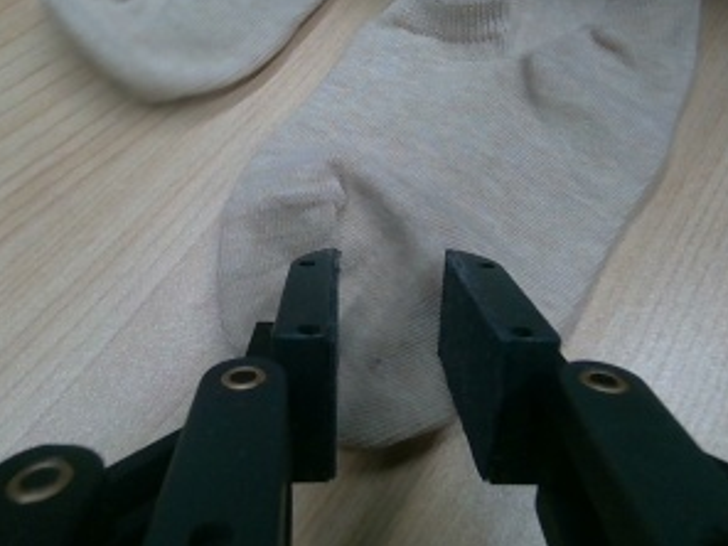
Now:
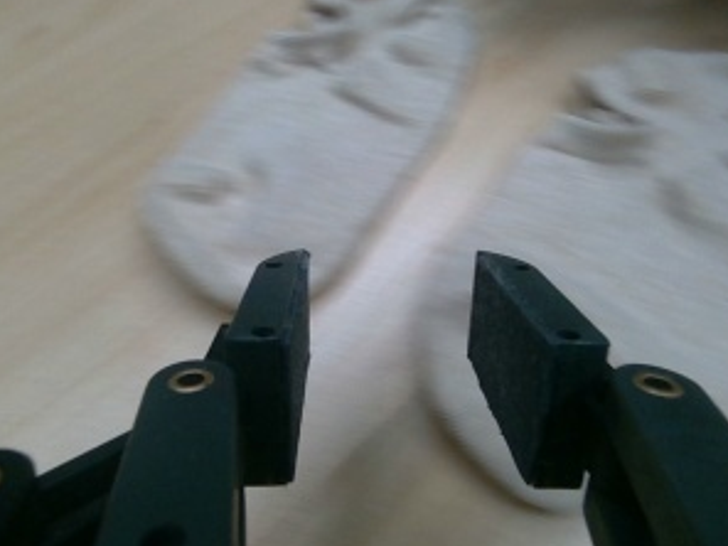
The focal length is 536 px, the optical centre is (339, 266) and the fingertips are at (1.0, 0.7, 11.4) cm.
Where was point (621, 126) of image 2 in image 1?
out of view
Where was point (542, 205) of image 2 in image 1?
[385, 93]
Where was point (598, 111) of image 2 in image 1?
out of view
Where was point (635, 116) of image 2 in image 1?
out of view
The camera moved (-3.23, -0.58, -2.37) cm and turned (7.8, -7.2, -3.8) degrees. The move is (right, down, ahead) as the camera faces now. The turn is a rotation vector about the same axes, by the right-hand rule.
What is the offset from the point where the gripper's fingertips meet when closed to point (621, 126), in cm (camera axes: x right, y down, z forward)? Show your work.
In image 1: out of view, so can't triangulate
Depth by eye ≈ 18.2 cm
Right of the camera = (x − centre x) × depth / focal length = (621 − 339) × 18.2 / 536 = 9.6 cm
Down from the camera = (y − centre y) × depth / focal length = (126 − 266) × 18.2 / 536 = -4.8 cm
From the fingertips = (right, down, depth) − fingertips = (9.6, -4.8, 18.2) − (1.0, 0.7, 11.4) = (8.6, -5.5, 6.8) cm
Between the fingers? no
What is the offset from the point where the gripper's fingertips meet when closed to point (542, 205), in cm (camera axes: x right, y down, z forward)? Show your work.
In image 1: (385, 93)
Lens distortion: small
With the camera's turn undone = (385, 93) rotated by (-7.8, 7.2, 3.8) degrees = (460, 174)
Parallax in x = 460 − 542 = -82 px
Pixels from centre = 460 − 339 = 121 px
Depth = (focal length × move right − pixels from centre × move ahead) / parallax = (536 × (-3.23) − 121 × (-2.37)) / (-82) = (-1731.28 − (-286.77)) / (-82) = -1444.51 / (-82) = 17.6 cm
Right of the camera = (x − centre x) × depth / focal length = (542 − 339) × 17.6 / 536 = 6.7 cm
Down from the camera = (y − centre y) × depth / focal length = (205 − 266) × 17.6 / 536 = -2.0 cm
From the fingertips = (right, down, depth) − fingertips = (6.7, -2.0, 17.6) − (1.0, 0.7, 11.4) = (5.7, -2.7, 6.2) cm
Between the fingers? no
